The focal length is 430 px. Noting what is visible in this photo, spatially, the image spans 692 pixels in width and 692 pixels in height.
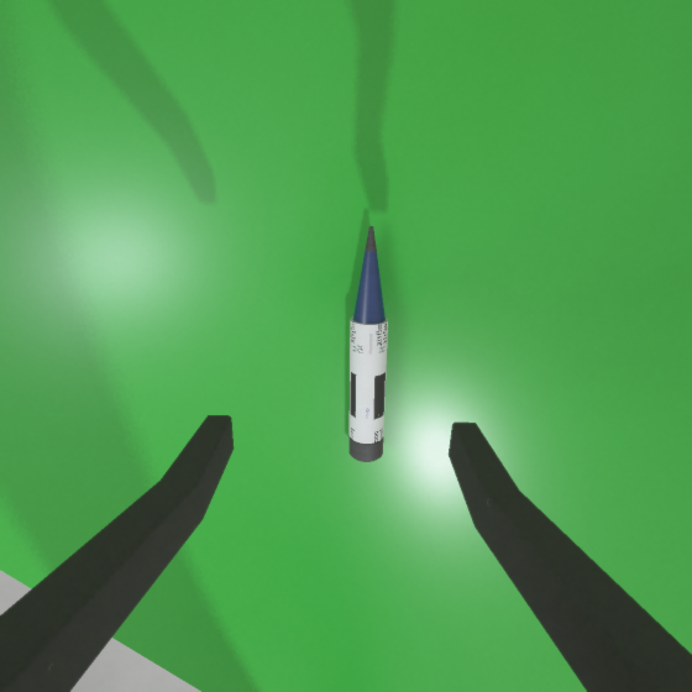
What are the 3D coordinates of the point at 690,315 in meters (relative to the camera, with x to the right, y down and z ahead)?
(0.164, -0.014, 0.205)

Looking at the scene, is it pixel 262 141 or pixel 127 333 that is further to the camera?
pixel 127 333

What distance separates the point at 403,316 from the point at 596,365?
100 mm

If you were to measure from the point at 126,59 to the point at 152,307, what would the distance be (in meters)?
0.10

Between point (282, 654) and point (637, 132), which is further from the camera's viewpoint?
point (282, 654)

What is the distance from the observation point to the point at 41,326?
0.706 feet

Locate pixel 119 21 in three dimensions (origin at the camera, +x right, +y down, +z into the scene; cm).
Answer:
(-9.0, -12.9, 17.1)

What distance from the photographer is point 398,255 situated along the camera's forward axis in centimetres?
19.9

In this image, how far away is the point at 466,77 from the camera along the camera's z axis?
174mm

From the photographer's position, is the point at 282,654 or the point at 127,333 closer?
the point at 127,333

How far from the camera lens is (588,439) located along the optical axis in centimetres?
22.9

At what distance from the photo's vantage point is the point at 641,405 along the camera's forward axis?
22.1 cm

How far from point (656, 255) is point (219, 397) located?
8.68 inches

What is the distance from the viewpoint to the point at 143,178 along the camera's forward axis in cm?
19.0

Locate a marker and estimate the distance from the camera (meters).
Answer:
(367, 361), 0.198 meters

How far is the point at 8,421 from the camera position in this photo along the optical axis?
23.4cm

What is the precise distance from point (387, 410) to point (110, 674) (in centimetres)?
178.9

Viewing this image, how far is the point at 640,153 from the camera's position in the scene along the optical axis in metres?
0.18
